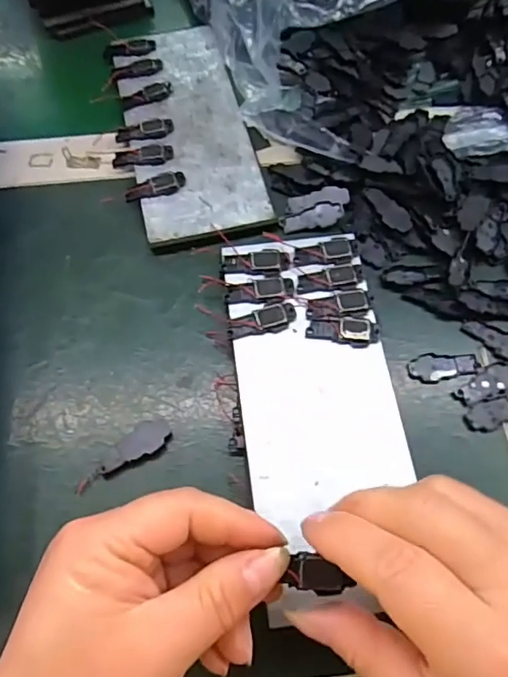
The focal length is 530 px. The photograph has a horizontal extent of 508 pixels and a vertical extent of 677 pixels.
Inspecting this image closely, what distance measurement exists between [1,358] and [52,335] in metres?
0.029

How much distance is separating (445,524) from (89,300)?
9.01 inches

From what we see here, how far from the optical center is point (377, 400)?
272 mm

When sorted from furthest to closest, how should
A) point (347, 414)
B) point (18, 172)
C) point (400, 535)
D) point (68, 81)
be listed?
point (68, 81)
point (18, 172)
point (347, 414)
point (400, 535)

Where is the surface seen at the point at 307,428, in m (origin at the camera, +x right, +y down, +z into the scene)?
(0.027, 0.046, 0.267)

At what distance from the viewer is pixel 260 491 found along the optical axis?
252 millimetres

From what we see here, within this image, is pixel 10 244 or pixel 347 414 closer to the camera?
pixel 347 414

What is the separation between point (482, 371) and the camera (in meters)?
0.292

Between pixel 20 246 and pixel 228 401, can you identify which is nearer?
pixel 228 401

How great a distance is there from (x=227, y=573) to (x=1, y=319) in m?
0.203

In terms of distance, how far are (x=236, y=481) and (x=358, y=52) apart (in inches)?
12.70

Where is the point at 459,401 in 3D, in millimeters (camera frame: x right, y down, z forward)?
(111, 34, 285)

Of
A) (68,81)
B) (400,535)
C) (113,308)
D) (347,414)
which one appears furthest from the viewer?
(68,81)

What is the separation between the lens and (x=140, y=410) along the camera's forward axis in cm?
28.5

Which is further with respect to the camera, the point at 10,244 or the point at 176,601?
the point at 10,244

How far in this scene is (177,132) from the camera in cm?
35.8

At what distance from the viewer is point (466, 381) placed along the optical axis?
0.951ft

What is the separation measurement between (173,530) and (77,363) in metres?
0.140

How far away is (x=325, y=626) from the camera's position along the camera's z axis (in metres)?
0.189

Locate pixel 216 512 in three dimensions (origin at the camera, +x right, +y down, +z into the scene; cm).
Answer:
(-1.4, 6.4, 19.3)

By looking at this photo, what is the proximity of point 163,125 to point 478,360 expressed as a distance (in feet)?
0.829

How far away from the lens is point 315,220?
332 mm

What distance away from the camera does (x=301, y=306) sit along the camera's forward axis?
0.291 meters
